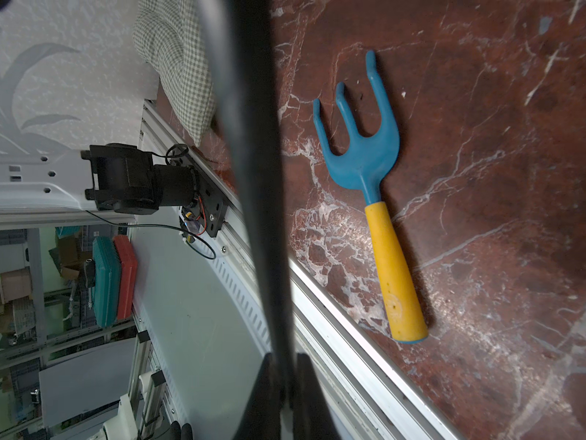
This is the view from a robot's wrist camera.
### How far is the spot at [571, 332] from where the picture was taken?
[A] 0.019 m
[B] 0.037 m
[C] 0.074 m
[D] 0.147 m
[D] 0.147 m

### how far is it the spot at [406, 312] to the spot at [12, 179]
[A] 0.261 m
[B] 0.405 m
[B] 0.405 m

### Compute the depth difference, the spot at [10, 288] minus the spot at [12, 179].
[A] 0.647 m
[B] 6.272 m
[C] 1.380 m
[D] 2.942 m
[C] 1.380 m

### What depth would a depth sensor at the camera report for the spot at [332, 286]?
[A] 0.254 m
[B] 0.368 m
[A] 0.254 m

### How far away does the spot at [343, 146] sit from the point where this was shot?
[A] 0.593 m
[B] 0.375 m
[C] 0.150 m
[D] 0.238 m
[D] 0.238 m

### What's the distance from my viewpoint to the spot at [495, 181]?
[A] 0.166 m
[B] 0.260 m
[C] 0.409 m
[A] 0.166 m

